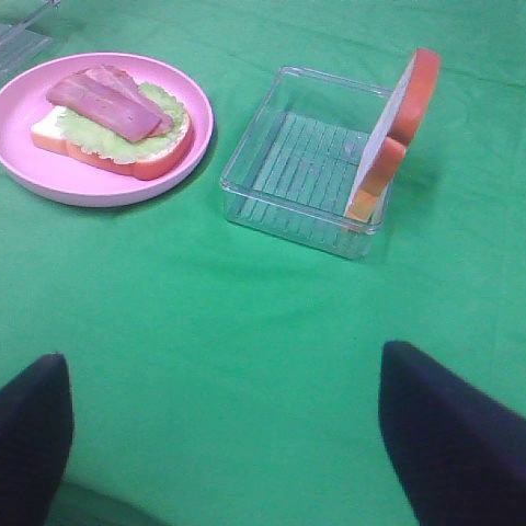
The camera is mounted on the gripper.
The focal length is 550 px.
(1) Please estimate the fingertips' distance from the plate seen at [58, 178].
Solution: 15.9 inches
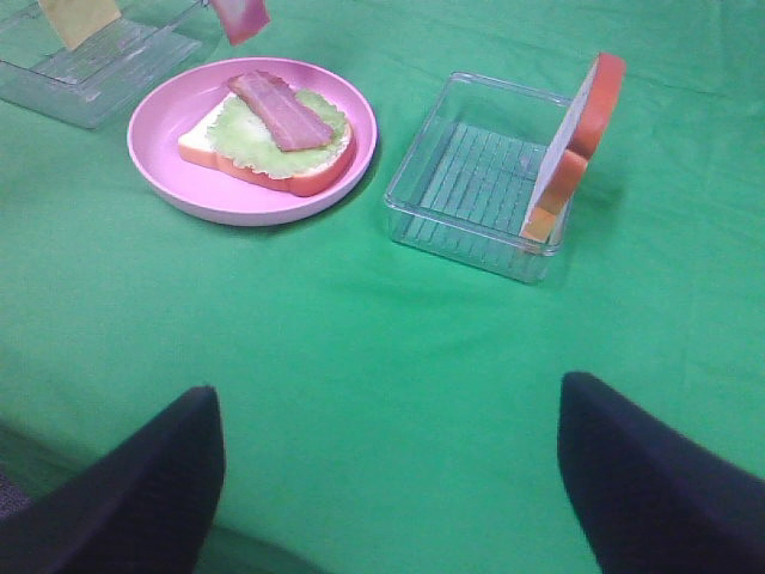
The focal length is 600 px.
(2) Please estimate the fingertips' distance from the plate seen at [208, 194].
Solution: 15.9 inches
